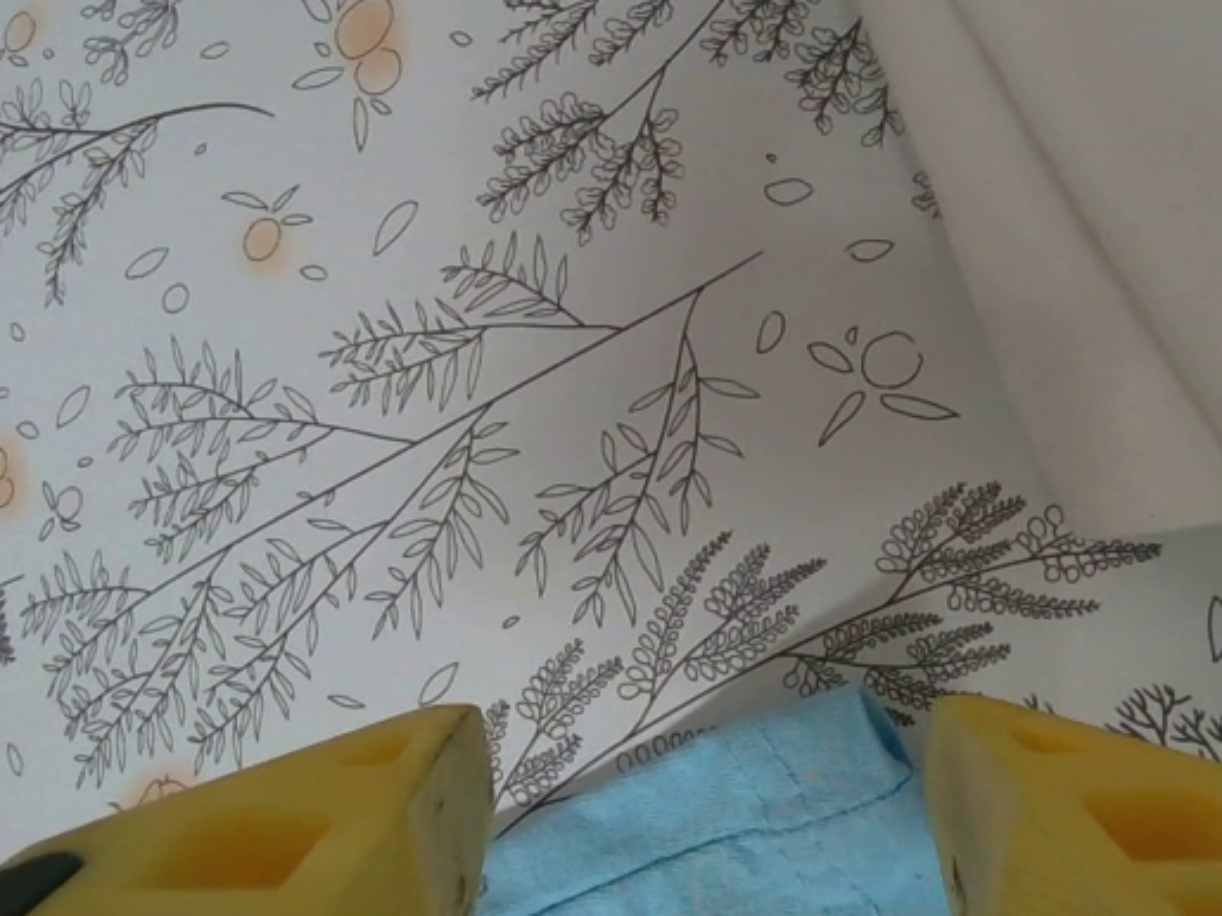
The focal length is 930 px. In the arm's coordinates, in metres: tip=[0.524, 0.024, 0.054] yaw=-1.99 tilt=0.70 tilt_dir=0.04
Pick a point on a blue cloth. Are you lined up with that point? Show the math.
Blue cloth: pixel (772, 841)
Spot straight below the gripper: (782, 702)
Offset right in the picture ≈ -0.004 m
Offset up in the picture ≈ -0.019 m
Picture right, in the arm's axes = (cos(yaw), sin(yaw)) = (cos(-1.99), sin(-1.99)) = (-0.407, -0.913)
Picture up, in the arm's axes = (-sin(yaw), cos(yaw)) = (0.913, -0.407)
Move = offset right × picture right + offset up × picture up = -0.004 × (-0.407, -0.913) + (-0.019) × (0.913, -0.407) = (-0.016, 0.011) m
New position = tip + move = (0.524, 0.024) + (-0.016, 0.011) = (0.508, 0.035) m
Length of the move = √((-0.016)² + 0.011²) = 0.019 m
Lined up (within 0.02 m)? 0.019 < 0.02, so yes
